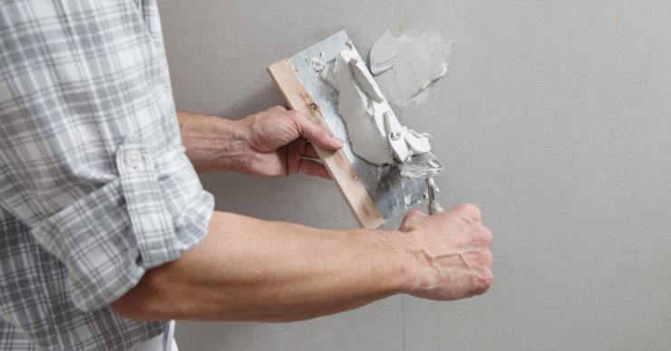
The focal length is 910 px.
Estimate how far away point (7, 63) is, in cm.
79.3
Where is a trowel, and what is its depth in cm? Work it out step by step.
Position in the image: (343, 163)
Edges: (292, 56), (404, 212)
Span in the image = √((404 − 292)² + (212 − 56)²) = 192 px
Physical span ≈ 26.2 cm
Distance = focal length × physical span / span in the image = 910 × 26.2 / 192 = 124.2 cm
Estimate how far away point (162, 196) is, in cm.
85.0
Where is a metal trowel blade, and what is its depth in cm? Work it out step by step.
Position in the image: (370, 174)
Edges: (306, 49), (403, 212)
Span in the image = √((403 − 306)² + (212 − 49)²) = 190 px
Physical span ≈ 25.8 cm
Distance = focal length × physical span / span in the image = 910 × 25.8 / 190 = 123.6 cm
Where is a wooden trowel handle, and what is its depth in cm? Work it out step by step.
Position in the image: (327, 157)
Edges: (277, 63), (374, 228)
Span in the image = √((374 − 277)² + (228 − 63)²) = 191 px
Physical span ≈ 26.0 cm
Distance = focal length × physical span / span in the image = 910 × 26.0 / 191 = 123.9 cm
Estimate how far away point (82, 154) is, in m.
0.824
